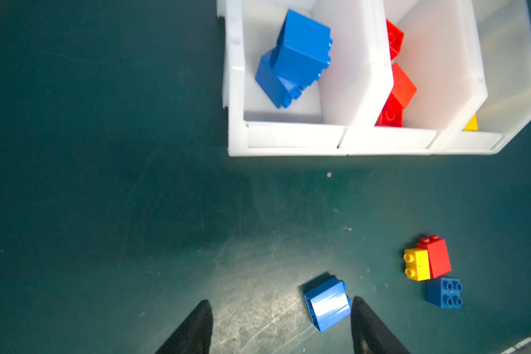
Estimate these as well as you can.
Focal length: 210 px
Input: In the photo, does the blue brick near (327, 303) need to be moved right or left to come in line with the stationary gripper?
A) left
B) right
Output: A
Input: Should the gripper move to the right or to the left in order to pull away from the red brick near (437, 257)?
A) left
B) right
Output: A
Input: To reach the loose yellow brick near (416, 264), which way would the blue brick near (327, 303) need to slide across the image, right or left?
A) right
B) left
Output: A
